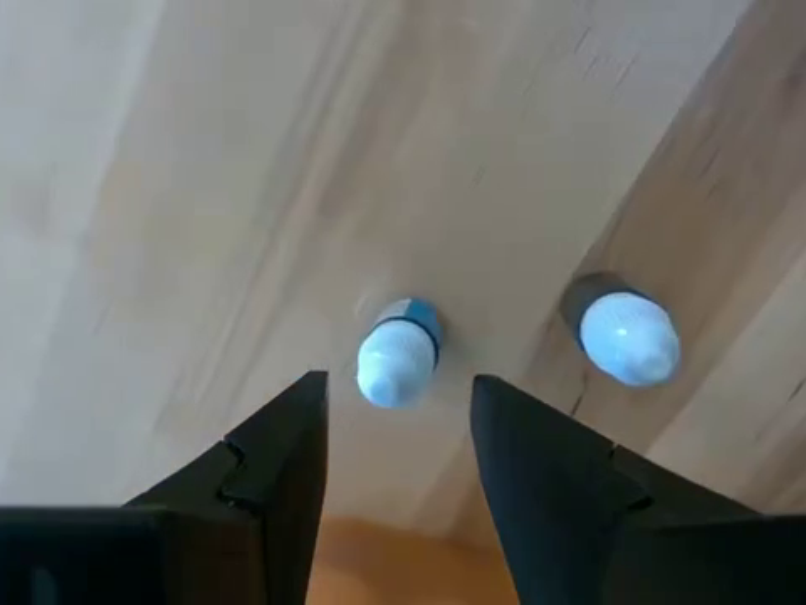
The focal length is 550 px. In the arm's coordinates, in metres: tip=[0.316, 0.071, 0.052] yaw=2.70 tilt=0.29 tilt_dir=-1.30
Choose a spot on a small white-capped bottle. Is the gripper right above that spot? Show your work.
Small white-capped bottle: at (402, 345)
Going straight down, the gripper lands at: (416, 385)
Offset right in the picture: about -0.004 m
Offset up in the picture: about 0.008 m
Picture right, in the arm's axes = (cos(yaw), sin(yaw)) = (cos(2.70), sin(2.70)) = (-0.904, 0.427)
Picture up, in the arm's axes = (-sin(yaw), cos(yaw)) = (-0.427, -0.904)
Move = offset right * picture right + offset up * picture up = -0.004 * (-0.904, 0.427) + 0.008 * (-0.427, -0.904) = (0.000, -0.009) m
Target = tip + move = (0.316, 0.071) + (0.000, -0.009) = (0.316, 0.062) m
Distance to move = sqrt(0.000^2 + (-0.009)^2) = 0.009 m
Lined up (within 0.02 m)? 0.009 < 0.02, so yes
